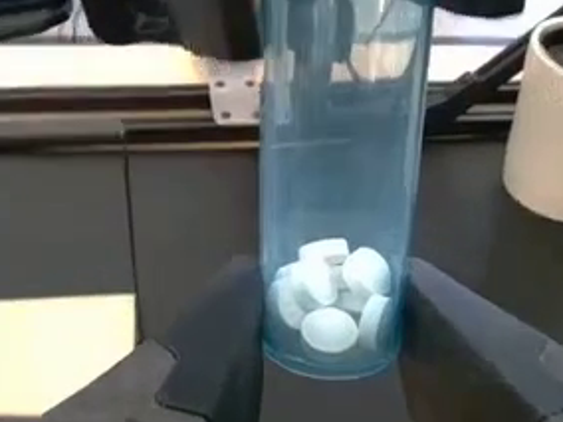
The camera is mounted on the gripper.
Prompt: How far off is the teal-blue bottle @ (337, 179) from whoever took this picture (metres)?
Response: 0.093 m.

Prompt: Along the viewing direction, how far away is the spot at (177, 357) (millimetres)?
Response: 71 mm.

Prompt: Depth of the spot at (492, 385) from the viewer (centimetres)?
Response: 6.9 cm.

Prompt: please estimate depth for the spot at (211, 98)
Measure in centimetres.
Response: 62.2 cm.

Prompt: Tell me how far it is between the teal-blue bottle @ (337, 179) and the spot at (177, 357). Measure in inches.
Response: 1.4 in.

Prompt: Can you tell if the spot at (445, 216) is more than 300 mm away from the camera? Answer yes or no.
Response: Yes.

